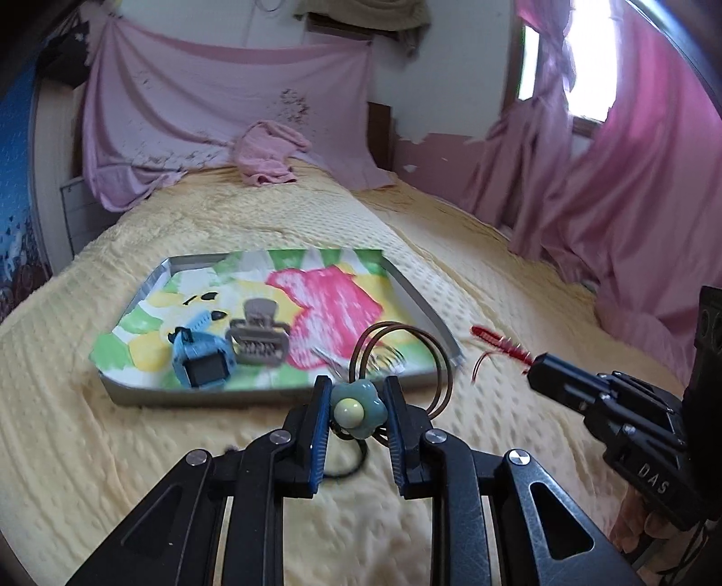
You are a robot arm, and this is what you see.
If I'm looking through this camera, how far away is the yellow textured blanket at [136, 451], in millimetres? 140 mm
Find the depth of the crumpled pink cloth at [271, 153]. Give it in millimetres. 985 mm
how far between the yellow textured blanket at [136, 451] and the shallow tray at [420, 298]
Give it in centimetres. 35.0 cm
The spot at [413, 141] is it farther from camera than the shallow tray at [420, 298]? Yep
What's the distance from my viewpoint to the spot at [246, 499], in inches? 2.1 in
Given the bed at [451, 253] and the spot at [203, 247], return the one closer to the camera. The spot at [203, 247]
